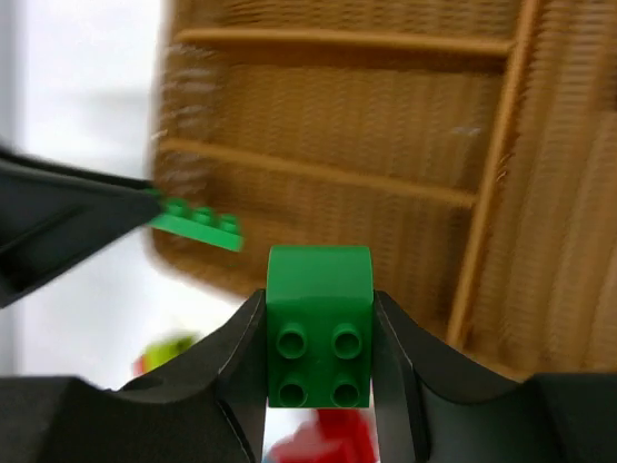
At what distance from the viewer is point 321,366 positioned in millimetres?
130

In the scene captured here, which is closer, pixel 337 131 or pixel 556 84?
pixel 556 84

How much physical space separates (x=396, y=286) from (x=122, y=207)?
0.193 metres

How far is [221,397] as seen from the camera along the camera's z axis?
0.072m

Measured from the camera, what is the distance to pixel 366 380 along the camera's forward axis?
0.426 feet

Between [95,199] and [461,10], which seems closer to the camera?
[95,199]

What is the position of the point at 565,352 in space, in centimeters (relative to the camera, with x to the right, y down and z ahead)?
(15.9, 7.5, 26.1)

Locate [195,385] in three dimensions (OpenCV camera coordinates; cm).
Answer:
(-1.8, 2.5, 7.2)

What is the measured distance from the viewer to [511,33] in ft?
0.881

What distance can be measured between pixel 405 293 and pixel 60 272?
8.56 inches

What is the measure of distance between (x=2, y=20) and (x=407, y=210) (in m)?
0.601

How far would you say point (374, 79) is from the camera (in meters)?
0.319

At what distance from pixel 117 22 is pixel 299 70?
24.6cm

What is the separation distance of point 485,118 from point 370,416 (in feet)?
0.779

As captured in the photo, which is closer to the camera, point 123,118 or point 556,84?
point 556,84

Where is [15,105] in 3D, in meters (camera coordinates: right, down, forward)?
(-0.382, -0.164, 0.582)

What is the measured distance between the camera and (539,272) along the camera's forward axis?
0.265 m

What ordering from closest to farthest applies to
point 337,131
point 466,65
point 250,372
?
point 250,372
point 466,65
point 337,131

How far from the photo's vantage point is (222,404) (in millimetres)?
73

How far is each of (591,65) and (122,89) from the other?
0.429 metres

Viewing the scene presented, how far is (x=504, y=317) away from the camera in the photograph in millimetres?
278

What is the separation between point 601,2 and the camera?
240 mm

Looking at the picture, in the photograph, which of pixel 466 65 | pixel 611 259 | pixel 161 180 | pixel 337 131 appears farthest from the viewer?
pixel 161 180
